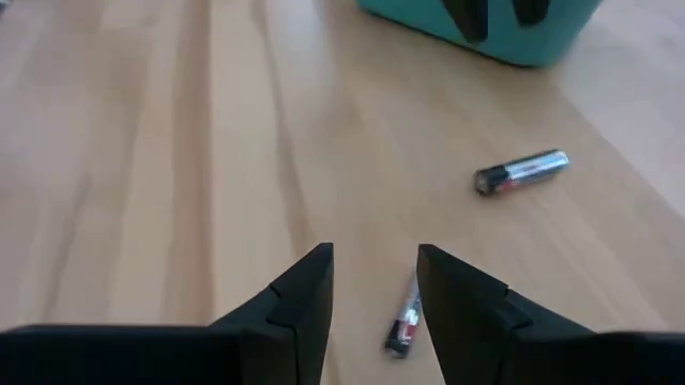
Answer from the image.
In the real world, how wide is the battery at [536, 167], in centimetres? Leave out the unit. 1.4
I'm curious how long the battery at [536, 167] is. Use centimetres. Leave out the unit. 5.6
